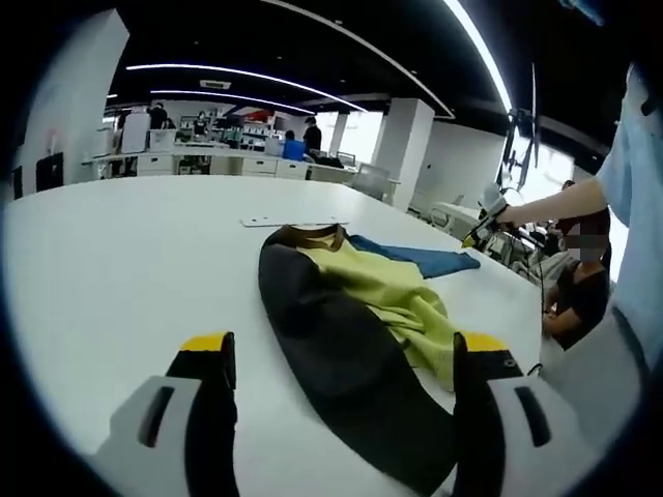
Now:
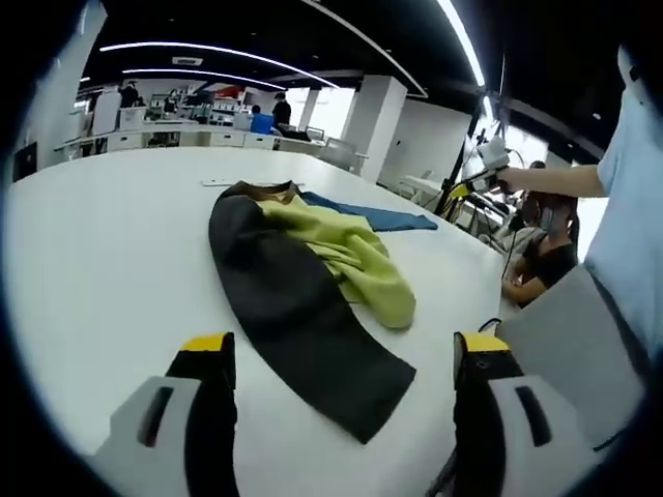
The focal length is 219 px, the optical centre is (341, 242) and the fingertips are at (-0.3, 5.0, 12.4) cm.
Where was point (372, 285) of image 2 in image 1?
[436, 351]
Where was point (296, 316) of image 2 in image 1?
[366, 391]
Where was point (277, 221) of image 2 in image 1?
[333, 278]
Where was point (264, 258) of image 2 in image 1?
[328, 326]
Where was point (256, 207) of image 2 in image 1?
[311, 263]
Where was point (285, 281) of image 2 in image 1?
[352, 353]
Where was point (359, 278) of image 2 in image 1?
[424, 344]
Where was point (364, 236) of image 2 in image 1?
[425, 296]
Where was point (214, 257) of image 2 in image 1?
[269, 317]
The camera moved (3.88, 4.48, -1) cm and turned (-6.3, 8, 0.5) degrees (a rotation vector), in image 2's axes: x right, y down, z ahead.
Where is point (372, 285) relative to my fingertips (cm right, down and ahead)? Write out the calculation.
Same point in image 1: (436, 351)
Lens distortion: too large to triangulate
Estimated depth ≈ 21.8 cm
Right of the camera = (x - centre x) * depth / focal length = (372 - 341) * 21.8 / 219 = 3.1 cm
Down from the camera = (y - centre y) * depth / focal length = (285 - 242) * 21.8 / 219 = 4.3 cm
Offset = (right, down, depth) - fingertips = (3.1, 4.3, 21.8) - (-0.3, 5.0, 12.4) = (3.4, -0.7, 9.4) cm
Is that point where the fingertips would close? no
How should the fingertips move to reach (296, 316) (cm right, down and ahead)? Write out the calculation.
Same point in image 1: (366, 391)
Lens distortion: too large to triangulate
Estimated depth ≈ 18.0 cm
Right of the camera ≈ -3.9 cm
Down from the camera ≈ 6.4 cm
Offset = (right, down, depth) - fingertips = (-3.9, 6.4, 18.0) - (-0.3, 5.0, 12.4) = (-3.6, 1.4, 5.6) cm
Is that point where the fingertips would close? no
